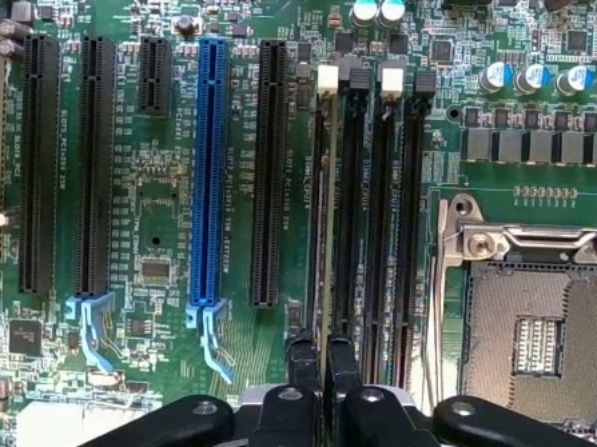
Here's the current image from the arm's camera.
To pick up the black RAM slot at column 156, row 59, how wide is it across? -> 1.1 cm.
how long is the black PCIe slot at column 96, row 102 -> 8.7 cm.
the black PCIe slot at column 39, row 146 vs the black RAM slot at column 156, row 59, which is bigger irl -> The black PCIe slot.
